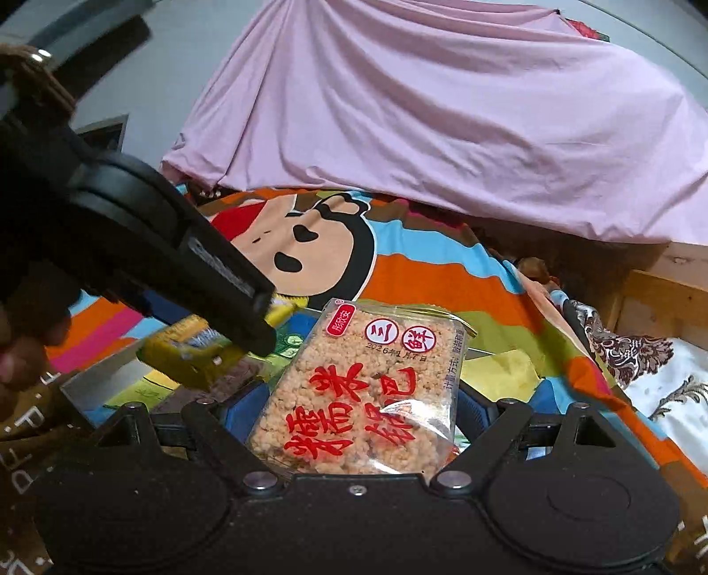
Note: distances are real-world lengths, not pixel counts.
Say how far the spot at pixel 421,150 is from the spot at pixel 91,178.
I get 637 mm.
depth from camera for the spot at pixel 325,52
Maybe 720 mm.
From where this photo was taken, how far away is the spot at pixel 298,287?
Approximately 440 mm.
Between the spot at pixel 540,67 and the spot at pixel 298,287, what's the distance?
Looks like 652 mm.
